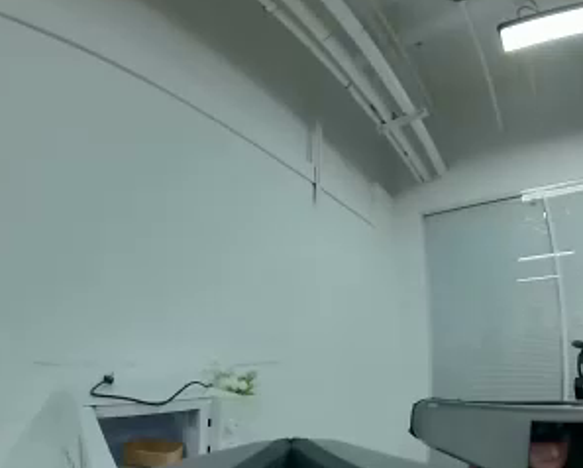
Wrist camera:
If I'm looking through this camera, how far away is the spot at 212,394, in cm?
82.1cm
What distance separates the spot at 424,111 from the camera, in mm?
2124mm
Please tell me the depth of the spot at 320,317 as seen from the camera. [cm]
179.5cm
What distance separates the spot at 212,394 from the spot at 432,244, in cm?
262.1cm
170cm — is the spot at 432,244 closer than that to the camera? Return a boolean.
False
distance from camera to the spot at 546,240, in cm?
213.3cm
